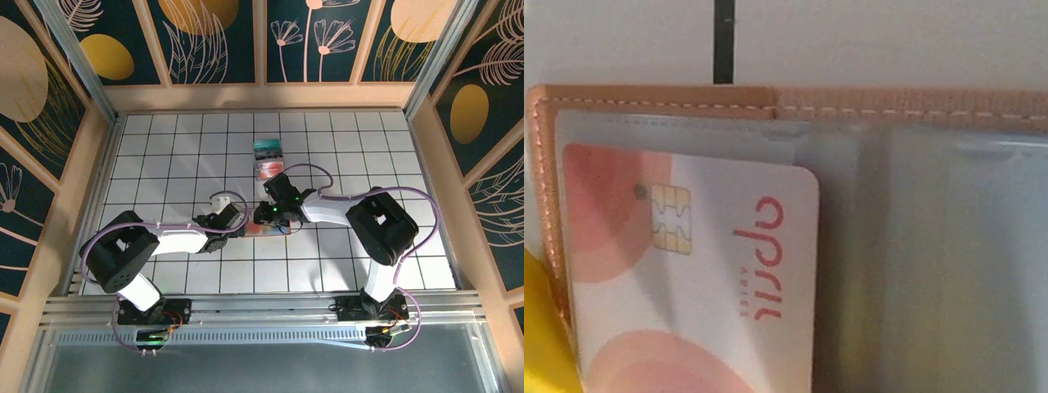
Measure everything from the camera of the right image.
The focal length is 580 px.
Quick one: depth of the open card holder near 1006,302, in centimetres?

approx. 7.2 cm

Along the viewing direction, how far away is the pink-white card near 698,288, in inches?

approx. 3.7 in

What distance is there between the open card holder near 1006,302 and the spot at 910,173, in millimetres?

approx. 20 mm

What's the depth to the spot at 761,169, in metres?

approx. 0.084 m

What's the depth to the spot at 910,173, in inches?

approx. 3.0 in

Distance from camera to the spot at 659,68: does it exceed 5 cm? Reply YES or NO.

YES

